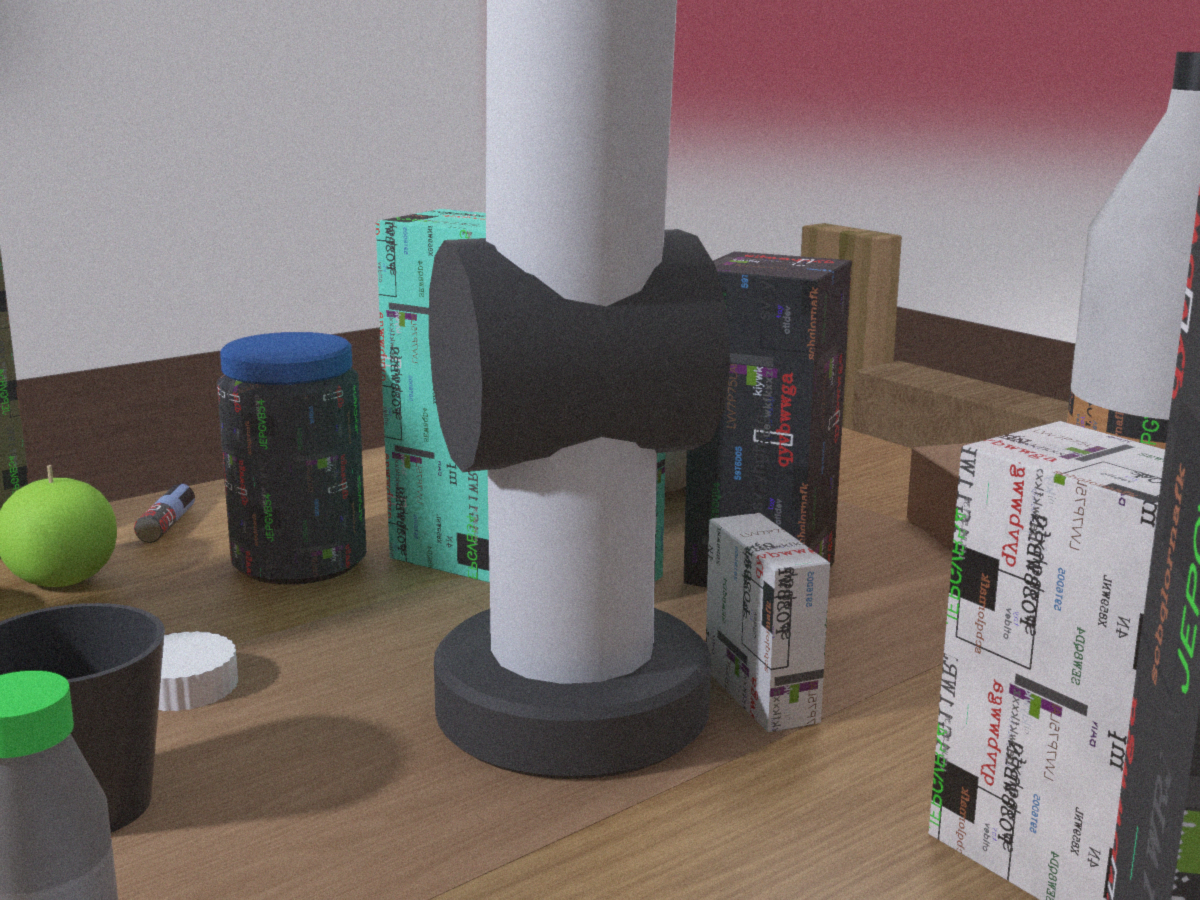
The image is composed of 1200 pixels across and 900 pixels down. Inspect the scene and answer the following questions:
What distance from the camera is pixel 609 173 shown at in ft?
1.862

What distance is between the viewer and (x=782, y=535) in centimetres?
68.6

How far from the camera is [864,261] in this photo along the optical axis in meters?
3.969

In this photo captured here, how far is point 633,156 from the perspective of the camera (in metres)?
0.571

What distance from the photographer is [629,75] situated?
557 millimetres

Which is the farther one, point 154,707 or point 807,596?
point 807,596

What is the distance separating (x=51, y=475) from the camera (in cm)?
82.3

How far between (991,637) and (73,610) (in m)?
0.387

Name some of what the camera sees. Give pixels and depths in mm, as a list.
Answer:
- battery (164,513): 911 mm

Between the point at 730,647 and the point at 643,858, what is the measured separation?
15.3 centimetres

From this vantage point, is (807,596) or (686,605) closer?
(807,596)

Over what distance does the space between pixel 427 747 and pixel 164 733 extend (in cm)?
12.6

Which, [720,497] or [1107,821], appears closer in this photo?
[1107,821]

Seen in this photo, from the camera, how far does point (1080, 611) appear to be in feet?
1.660

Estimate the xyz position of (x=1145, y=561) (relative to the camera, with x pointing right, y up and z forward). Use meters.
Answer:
(0.186, -0.038, 0.480)

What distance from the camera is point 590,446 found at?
0.609 m

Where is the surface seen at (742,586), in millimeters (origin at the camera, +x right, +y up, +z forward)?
(69, -66, 679)

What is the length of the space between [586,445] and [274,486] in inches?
10.88
